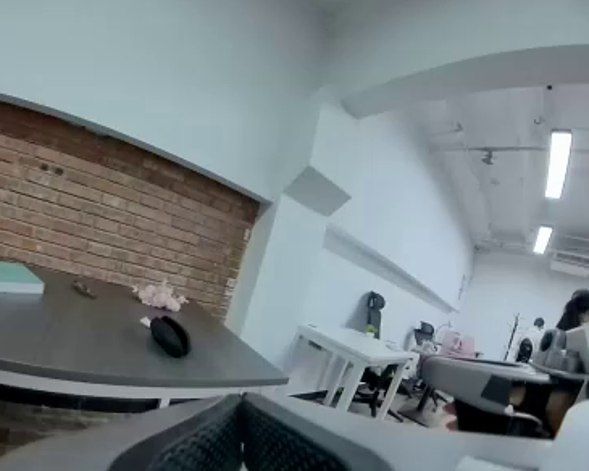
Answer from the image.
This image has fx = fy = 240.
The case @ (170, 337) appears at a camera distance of 0.50 meters.
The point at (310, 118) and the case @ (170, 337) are 1.35 meters apart.
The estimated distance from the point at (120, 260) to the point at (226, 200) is 0.66 meters.
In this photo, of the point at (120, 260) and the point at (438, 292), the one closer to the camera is the point at (120, 260).
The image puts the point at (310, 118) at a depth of 1.40 meters.
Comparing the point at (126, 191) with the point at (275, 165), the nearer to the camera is the point at (126, 191).
